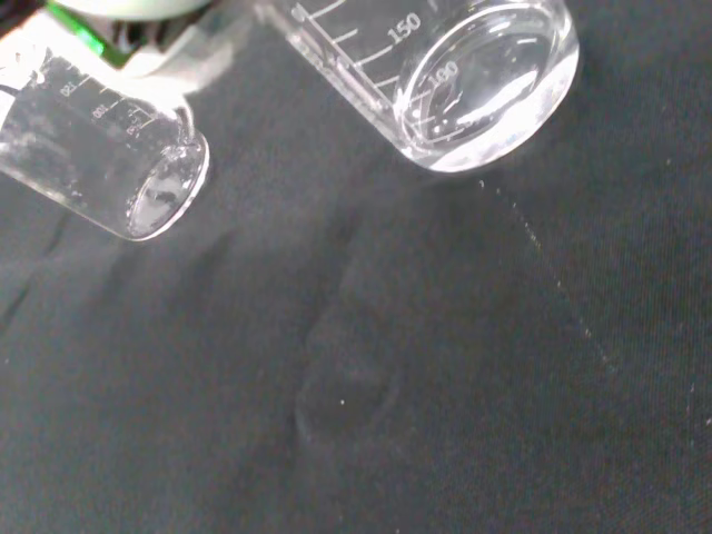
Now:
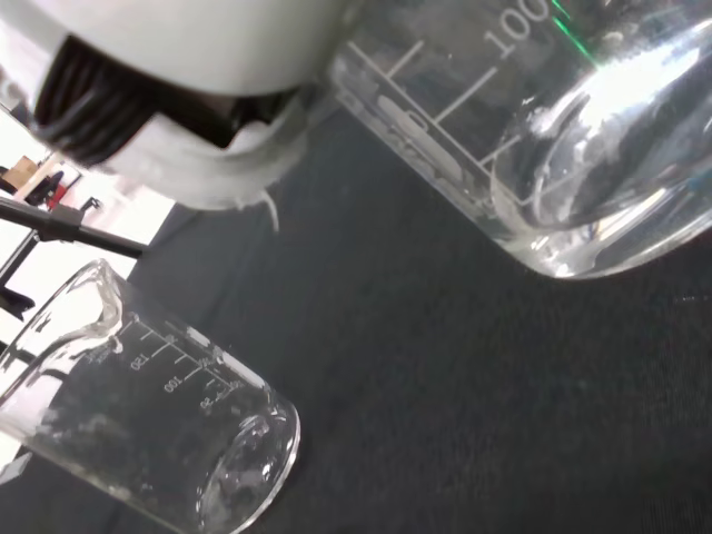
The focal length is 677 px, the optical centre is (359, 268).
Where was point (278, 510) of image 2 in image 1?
[188, 219]
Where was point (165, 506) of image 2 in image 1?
[97, 209]
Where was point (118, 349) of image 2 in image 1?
[39, 80]
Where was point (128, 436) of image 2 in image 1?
[60, 152]
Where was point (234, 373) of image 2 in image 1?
[151, 106]
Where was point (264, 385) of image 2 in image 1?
[177, 118]
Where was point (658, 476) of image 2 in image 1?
[426, 208]
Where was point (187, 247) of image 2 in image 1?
out of view
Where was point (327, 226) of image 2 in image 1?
out of view
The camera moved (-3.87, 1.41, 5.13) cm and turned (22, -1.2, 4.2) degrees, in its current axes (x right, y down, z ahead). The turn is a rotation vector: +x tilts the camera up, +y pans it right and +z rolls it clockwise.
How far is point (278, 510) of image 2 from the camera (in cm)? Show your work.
In image 1: (188, 219)
Lens distortion: small
Corrected for the turn = (188, 219) rotated by (-22, 1.2, -4.2) degrees = (201, 499)
Disparity in x = 201 - 278 = -77 px
Pixels from centre = 201 - 359 = -158 px
Depth = (focal length · move right - pixels from centre · move ahead) / disparity = (677 · (-3.87) - (-158) · 5.13) / (-77) = (-2619.99 - (-810.54)) / (-77) = -1809.45 / (-77) = 23.5 cm
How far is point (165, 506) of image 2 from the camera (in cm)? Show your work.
In image 1: (97, 209)
Lens distortion: small
Corrected for the turn = (97, 209) rotated by (-22, 1.2, -4.2) degrees = (107, 495)
Disparity in x = 107 - 165 = -58 px
Pixels from centre = 107 - 359 = -252 px
Depth = (focal length · move right - pixels from centre · move ahead) / disparity = (677 · (-3.87) - (-252) · 5.13) / (-58) = (-2619.99 - (-1292.76)) / (-58) = -1327.23 / (-58) = 22.9 cm
